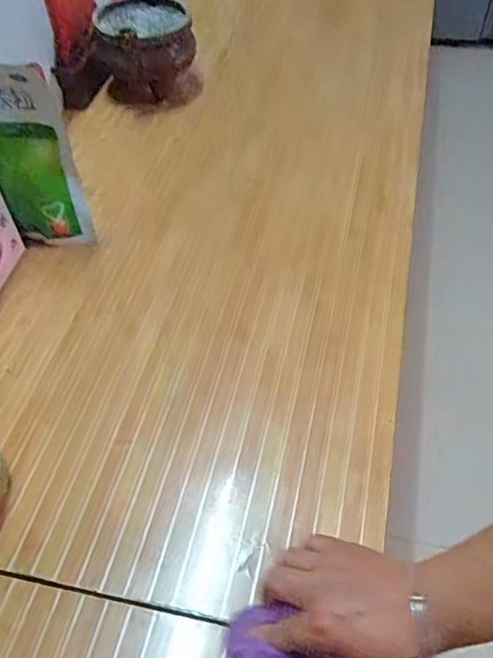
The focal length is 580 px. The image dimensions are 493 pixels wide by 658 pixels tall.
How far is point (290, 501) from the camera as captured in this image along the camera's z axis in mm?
498

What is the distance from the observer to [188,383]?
0.569m

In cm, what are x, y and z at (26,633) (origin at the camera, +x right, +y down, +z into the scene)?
(-17.0, 23.5, 44.0)

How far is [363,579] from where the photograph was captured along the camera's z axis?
38.6cm

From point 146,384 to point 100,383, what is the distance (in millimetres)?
46

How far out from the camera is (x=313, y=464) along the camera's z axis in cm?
51.9

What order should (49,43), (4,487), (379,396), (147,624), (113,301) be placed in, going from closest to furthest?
(147,624) → (4,487) → (379,396) → (113,301) → (49,43)

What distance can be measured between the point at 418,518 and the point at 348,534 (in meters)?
0.814

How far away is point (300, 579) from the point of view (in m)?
0.400

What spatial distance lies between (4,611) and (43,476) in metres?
0.114

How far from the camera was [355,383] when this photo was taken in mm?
573

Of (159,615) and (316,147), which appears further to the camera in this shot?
(316,147)

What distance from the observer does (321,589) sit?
1.280ft

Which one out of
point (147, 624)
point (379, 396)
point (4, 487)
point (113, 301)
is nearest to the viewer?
point (147, 624)

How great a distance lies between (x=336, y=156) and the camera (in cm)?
88.3

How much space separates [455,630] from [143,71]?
824mm

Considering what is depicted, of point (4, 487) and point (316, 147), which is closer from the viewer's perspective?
point (4, 487)

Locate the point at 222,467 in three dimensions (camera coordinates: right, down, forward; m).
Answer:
(-0.021, 0.125, 0.520)

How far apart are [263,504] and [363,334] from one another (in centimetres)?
21.1

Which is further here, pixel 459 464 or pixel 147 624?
pixel 459 464

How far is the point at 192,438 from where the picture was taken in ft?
1.767

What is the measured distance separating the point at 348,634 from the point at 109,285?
428mm

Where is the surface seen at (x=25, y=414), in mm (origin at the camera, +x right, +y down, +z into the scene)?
(-211, 82, 553)
